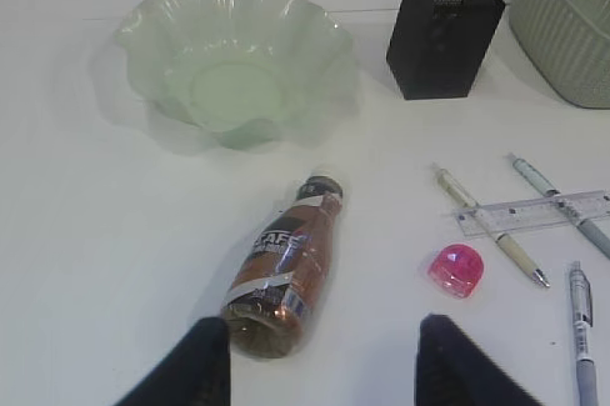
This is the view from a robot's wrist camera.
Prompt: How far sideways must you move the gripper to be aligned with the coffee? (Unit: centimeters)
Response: Left 2.4 centimetres

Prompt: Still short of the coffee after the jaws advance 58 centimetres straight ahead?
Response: No

